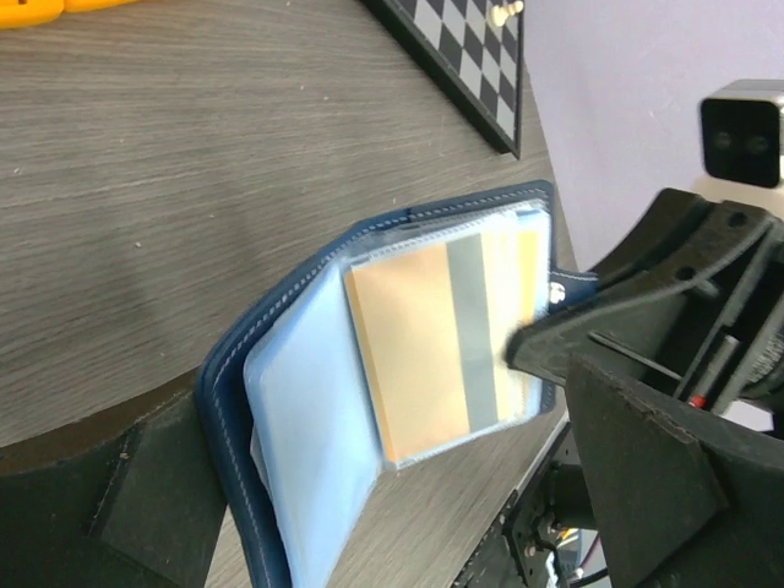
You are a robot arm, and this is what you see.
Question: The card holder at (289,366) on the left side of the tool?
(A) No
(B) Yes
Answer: B

